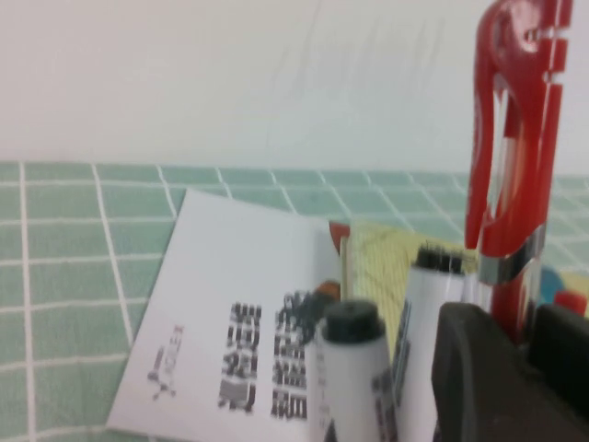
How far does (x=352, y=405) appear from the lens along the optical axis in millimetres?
132

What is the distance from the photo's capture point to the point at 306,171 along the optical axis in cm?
48.7

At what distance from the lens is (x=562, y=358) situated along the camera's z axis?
0.101m

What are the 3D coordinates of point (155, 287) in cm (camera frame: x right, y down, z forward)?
(-7.6, 3.4, 31.9)

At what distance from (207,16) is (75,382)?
9.93 inches

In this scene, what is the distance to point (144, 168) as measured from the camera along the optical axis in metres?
0.428

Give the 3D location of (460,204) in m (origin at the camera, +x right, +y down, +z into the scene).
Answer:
(0.153, -0.021, 0.499)

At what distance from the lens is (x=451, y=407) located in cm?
10.3

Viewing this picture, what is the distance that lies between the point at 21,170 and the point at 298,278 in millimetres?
205

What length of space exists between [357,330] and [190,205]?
290mm

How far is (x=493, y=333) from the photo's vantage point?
97 millimetres

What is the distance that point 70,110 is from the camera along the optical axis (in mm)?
387

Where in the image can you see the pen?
[509,157]

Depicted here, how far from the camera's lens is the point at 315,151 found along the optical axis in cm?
48.0

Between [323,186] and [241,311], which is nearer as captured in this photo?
[241,311]

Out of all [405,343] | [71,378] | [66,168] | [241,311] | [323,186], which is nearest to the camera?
[405,343]

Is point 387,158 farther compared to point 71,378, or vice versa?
point 387,158

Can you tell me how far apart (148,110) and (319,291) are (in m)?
0.183
